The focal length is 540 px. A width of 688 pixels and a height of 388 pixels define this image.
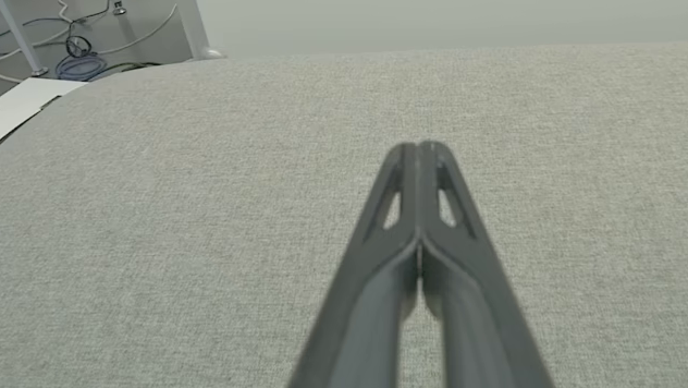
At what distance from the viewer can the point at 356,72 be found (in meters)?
0.432

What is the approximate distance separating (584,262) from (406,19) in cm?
51.0

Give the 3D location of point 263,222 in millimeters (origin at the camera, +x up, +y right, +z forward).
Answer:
(-15, -44, 307)

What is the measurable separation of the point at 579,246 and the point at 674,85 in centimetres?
18.4

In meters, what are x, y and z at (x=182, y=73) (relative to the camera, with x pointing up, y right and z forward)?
(0.109, -0.145, 0.482)

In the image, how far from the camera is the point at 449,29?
0.686m

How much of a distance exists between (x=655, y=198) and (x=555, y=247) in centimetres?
6.8

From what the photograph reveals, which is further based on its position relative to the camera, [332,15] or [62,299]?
[332,15]

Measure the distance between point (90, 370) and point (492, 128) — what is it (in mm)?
256

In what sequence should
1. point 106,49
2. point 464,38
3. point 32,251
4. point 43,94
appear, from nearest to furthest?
point 32,251 → point 464,38 → point 43,94 → point 106,49

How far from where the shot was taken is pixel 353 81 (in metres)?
0.418

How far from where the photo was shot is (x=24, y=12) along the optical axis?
167.6cm

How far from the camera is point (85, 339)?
0.272 m

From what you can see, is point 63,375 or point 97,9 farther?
point 97,9

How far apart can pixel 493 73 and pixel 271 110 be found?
174 millimetres

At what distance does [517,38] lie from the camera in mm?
678

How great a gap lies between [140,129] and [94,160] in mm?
41

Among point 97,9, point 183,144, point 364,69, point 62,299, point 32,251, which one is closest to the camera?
point 62,299

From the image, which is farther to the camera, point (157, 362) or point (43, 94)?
point (43, 94)

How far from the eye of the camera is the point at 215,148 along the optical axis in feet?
1.208

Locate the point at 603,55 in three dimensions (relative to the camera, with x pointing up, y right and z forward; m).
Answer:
(0.115, 0.217, 0.413)

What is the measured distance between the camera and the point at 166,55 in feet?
4.467

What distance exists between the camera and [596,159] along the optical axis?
0.303 meters
